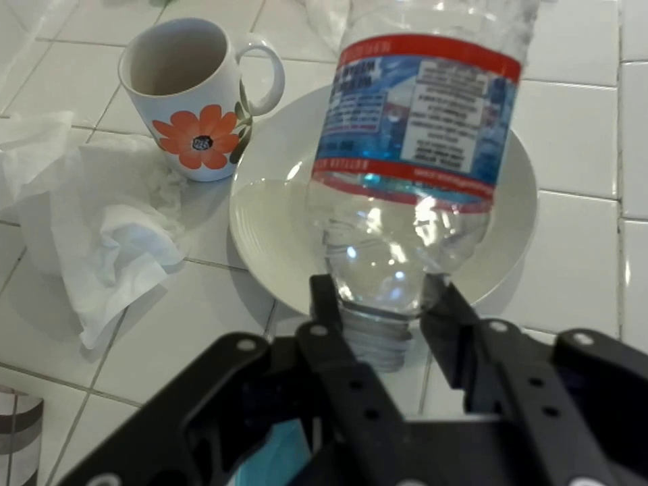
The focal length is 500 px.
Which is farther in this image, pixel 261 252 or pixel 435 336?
pixel 261 252

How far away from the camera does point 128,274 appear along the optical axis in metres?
0.352

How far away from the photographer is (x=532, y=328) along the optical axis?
0.327 meters

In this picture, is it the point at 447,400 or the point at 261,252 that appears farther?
the point at 261,252

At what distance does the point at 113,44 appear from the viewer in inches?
20.33

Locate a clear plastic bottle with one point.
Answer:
(415,121)

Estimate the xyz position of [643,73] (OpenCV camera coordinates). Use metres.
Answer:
(0.258, -0.138, 0.422)

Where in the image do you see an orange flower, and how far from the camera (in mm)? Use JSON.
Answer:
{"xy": [221, 139], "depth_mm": 369}

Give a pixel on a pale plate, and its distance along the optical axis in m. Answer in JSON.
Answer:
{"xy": [270, 229], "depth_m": 0.364}

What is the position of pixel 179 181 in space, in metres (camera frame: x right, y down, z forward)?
(-0.119, -0.051, 0.403)

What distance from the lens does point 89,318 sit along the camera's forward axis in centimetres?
33.8

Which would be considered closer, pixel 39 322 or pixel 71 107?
pixel 39 322

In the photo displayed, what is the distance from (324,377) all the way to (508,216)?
0.904ft

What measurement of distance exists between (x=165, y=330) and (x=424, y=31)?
0.281 m

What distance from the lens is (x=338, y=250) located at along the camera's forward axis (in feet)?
0.496

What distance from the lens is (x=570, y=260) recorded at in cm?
34.8

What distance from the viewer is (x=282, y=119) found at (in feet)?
1.319

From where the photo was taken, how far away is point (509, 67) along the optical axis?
0.465ft

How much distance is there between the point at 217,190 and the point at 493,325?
0.309 meters

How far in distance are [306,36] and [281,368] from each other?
17.05 inches
